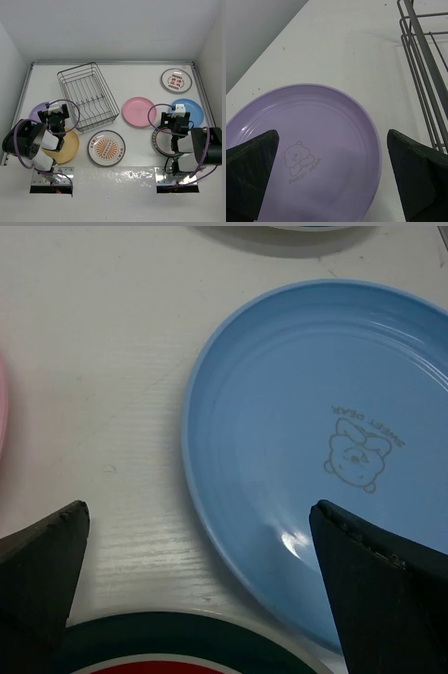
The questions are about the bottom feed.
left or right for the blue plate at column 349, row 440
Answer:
Right
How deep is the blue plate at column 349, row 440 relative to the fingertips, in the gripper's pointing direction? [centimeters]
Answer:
About 6.2cm
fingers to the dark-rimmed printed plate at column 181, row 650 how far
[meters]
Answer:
About 0.058m
